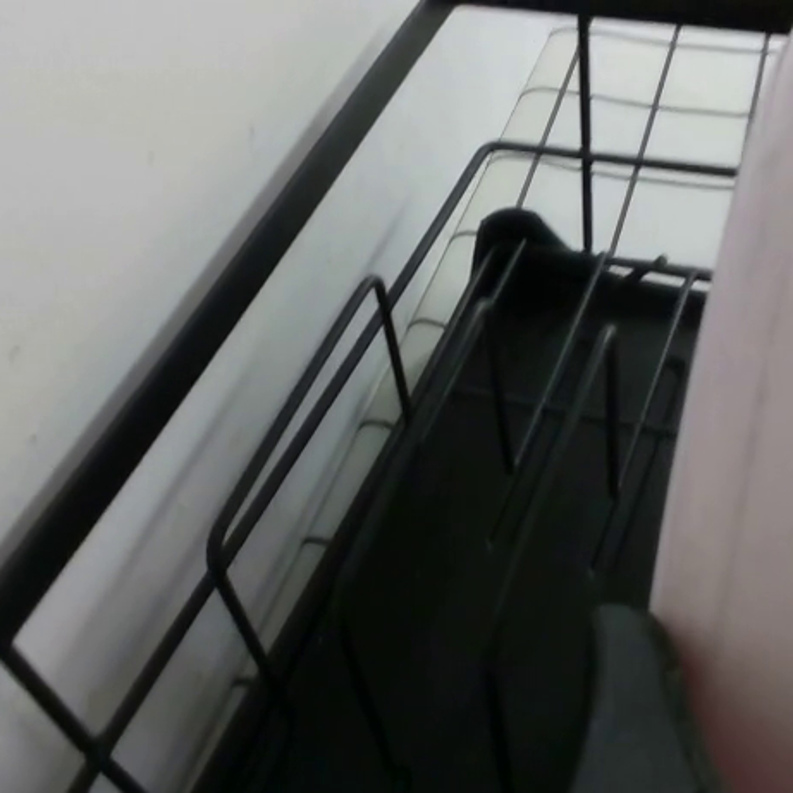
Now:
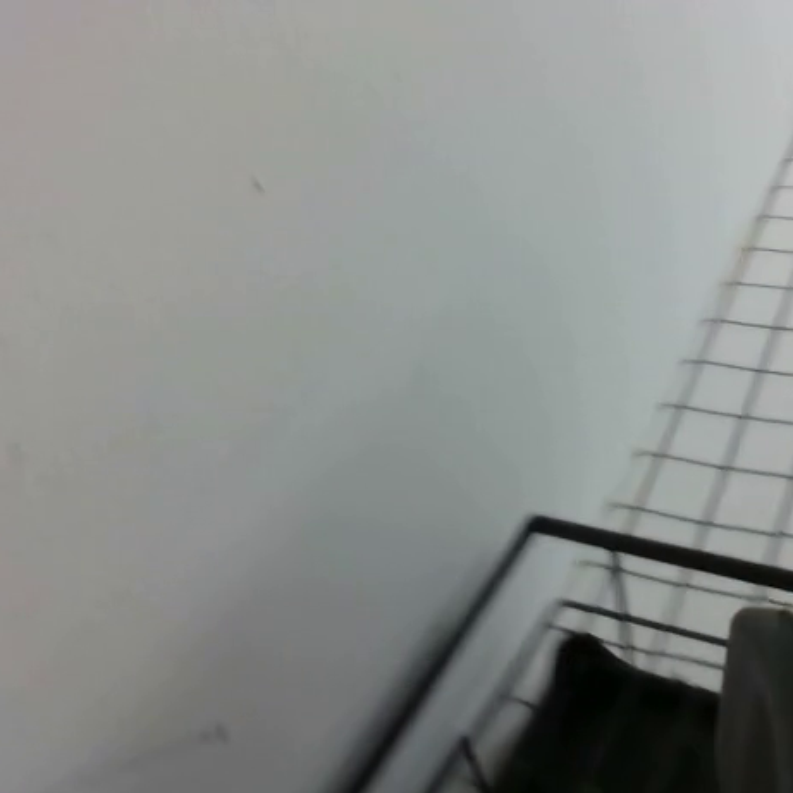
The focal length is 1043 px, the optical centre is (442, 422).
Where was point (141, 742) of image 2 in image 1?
out of view
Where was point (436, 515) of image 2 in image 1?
out of view
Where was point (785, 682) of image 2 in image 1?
on the gripper
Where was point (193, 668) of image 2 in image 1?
out of view
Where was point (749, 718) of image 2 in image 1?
on the gripper
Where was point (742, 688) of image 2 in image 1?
on the gripper
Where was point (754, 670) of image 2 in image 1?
on the gripper
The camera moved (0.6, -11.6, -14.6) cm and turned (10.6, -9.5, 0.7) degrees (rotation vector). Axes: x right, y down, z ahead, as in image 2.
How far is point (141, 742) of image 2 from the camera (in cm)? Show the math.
In image 1: out of view, so can't triangulate
Depth ~ 28.6 cm
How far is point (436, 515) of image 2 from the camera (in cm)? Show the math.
In image 1: out of view, so can't triangulate
Depth ~ 40.3 cm
